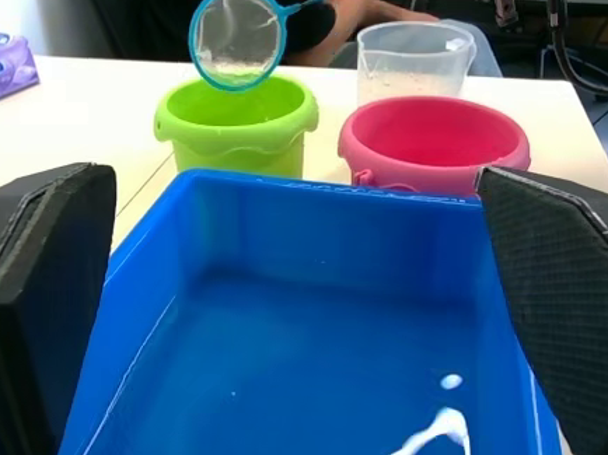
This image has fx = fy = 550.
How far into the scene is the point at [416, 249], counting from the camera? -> That's 12.0 in.
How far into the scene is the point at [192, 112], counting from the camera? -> That's 16.2 in.
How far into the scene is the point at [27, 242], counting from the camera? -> That's 2.5 in.
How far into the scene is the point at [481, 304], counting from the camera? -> That's 12.2 in.
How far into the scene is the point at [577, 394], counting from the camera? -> That's 2.9 in.
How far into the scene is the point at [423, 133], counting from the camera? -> That's 15.7 in.
